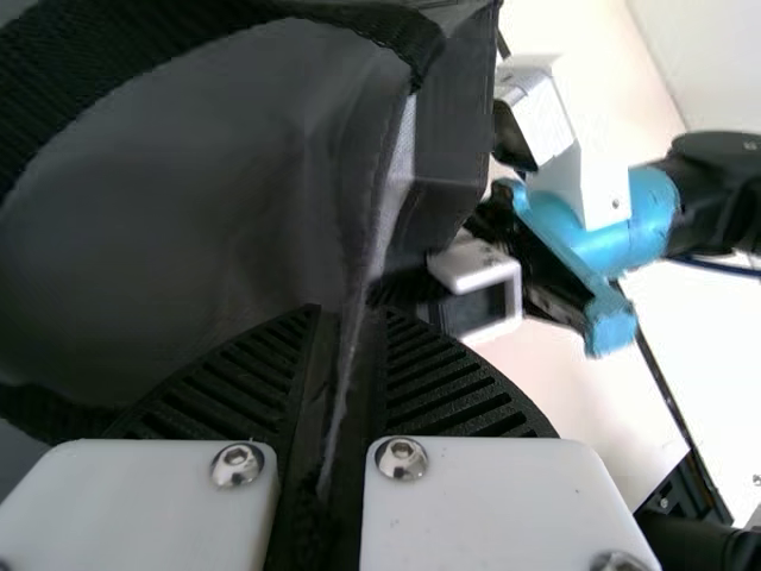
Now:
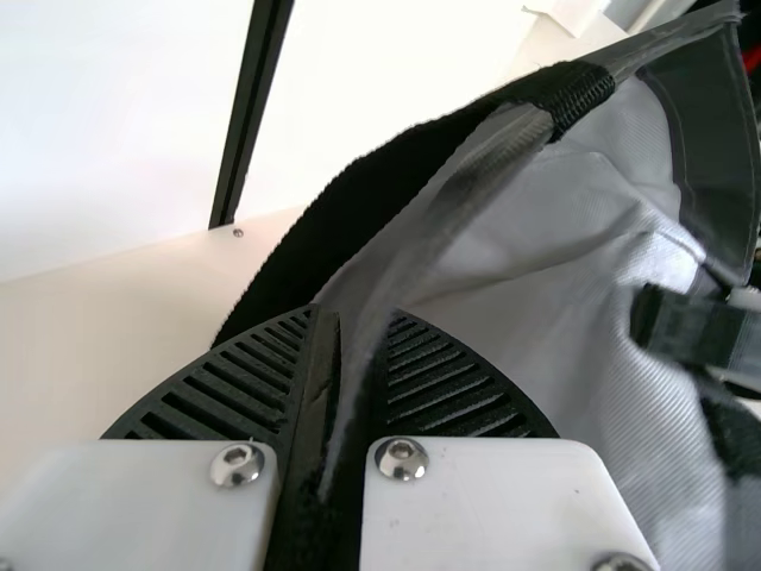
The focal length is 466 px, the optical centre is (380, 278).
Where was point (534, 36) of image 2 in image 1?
out of view
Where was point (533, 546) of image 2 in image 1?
on the gripper
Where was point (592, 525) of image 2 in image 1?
on the gripper
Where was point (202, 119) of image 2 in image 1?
out of view
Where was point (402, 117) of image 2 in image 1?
out of view
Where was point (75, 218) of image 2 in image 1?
out of view
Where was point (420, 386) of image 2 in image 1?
on the gripper
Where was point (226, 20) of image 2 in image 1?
out of view
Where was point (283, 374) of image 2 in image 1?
on the gripper
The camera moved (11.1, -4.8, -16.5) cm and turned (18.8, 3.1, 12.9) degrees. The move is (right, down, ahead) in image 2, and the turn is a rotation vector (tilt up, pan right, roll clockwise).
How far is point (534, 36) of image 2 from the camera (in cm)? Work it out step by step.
Same point in image 1: out of view, so can't triangulate
Estimated depth ~ 80.5 cm
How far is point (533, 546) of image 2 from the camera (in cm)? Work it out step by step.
Same point in image 1: it moves with the camera, so can't triangulate
Estimated depth ~ 5.8 cm
